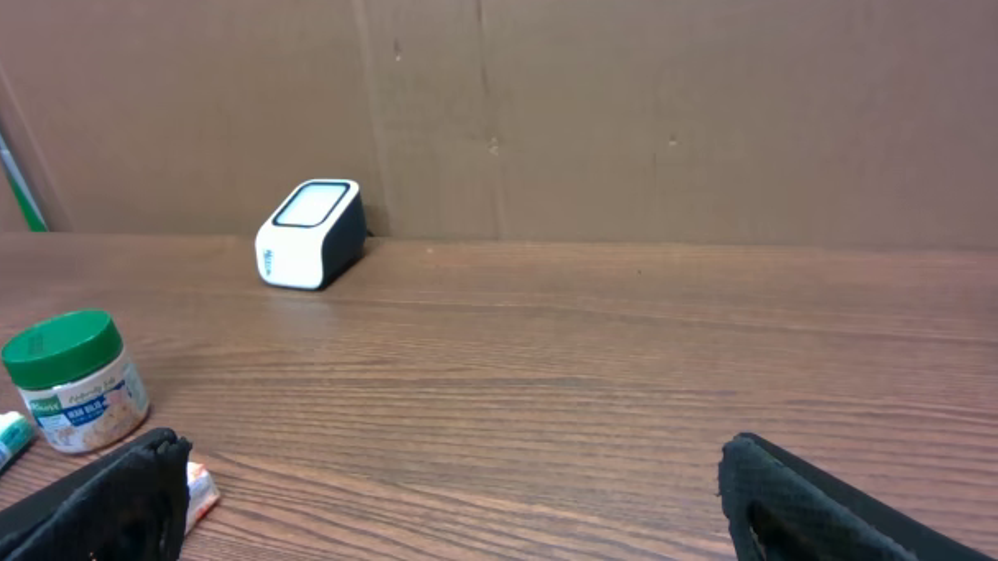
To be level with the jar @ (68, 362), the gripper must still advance 218 mm.
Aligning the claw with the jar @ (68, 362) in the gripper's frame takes 267 mm left and 135 mm down.
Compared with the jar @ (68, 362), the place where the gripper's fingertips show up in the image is lower.
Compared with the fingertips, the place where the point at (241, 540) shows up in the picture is lower.
